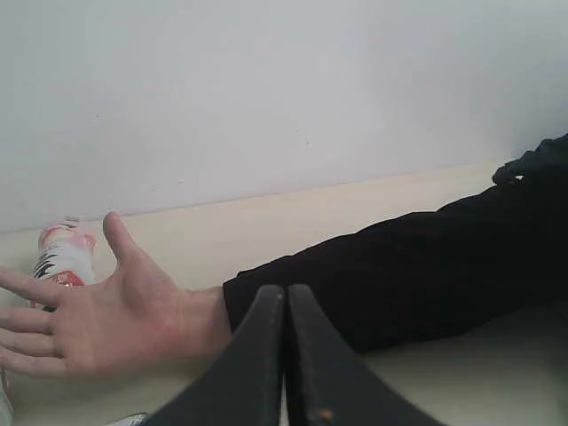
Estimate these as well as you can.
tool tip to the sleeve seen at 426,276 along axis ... 18.3 centimetres.
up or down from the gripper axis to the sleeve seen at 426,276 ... Down.
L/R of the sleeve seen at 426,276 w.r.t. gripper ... Right.
